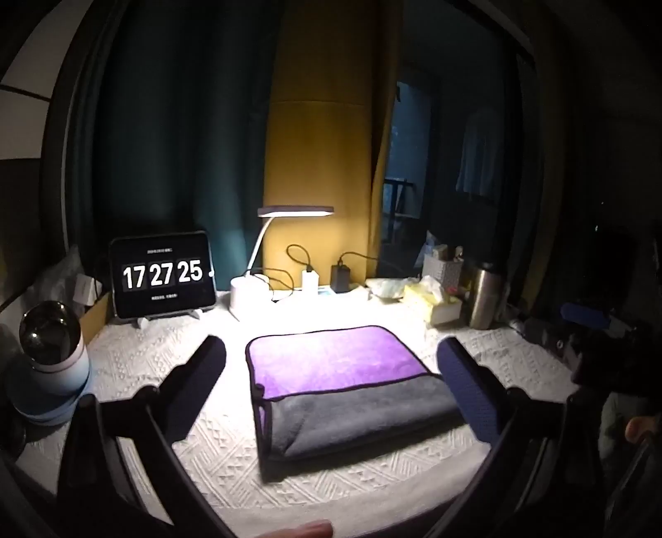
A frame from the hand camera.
what is distance of the white textured tablecloth near <174, 356> to the camera
A. 23.7 centimetres B. 36.8 centimetres
B. 36.8 centimetres

Camera-to-towel near <331, 373> range?
A. 59.5 centimetres B. 39.4 centimetres
B. 39.4 centimetres

Let me know the depth of the point at <452, 230>.
A. 203.7 centimetres B. 308.5 centimetres
A. 203.7 centimetres

